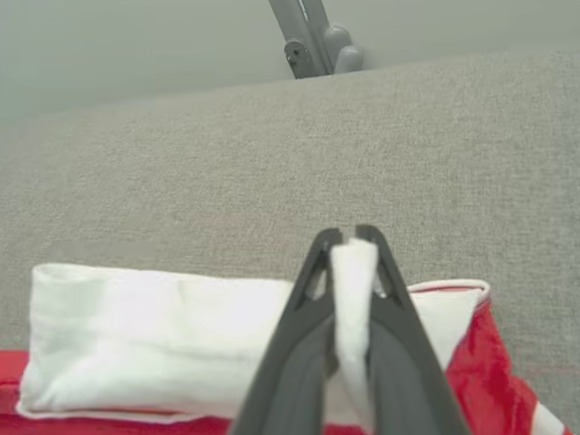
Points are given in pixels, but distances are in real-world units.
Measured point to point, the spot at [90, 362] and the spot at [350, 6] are 609 mm apart.
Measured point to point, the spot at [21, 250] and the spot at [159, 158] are 112 mm apart.
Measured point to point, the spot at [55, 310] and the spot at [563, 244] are 195 mm apart.
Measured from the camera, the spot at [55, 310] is 134 mm away.
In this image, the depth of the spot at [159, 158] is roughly 350 mm.
